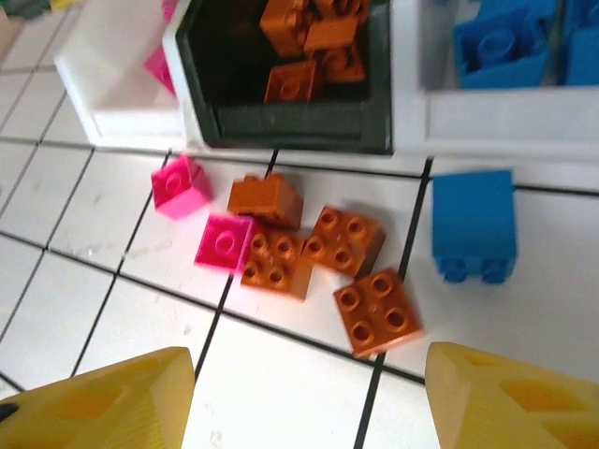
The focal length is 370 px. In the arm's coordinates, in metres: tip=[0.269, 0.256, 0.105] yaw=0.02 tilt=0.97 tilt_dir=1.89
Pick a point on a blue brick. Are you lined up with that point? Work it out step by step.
Blue brick: at (474, 227)
Spot straight below the gripper: (389, 381)
Gap right in the image ≈ 0.048 m
Gap up in the image ≈ 0.054 m
Image right, in the arm's axes = (cos(yaw), sin(yaw)) = (cos(0.02), sin(0.02)) = (1.000, 0.020)
Image up, in the arm's axes = (-sin(yaw), cos(yaw)) = (-0.020, 1.000)
Move = gap right × image right + gap up × image up = 0.048 × (1.000, 0.020) + 0.054 × (-0.020, 1.000) = (0.047, 0.055) m
Target = tip + move = (0.269, 0.256) + (0.047, 0.055) = (0.316, 0.311) m
Distance to move = √(0.047² + 0.055²) = 0.072 m
Lined up (within 0.02 m)? 0.072 ≥ 0.02, so no
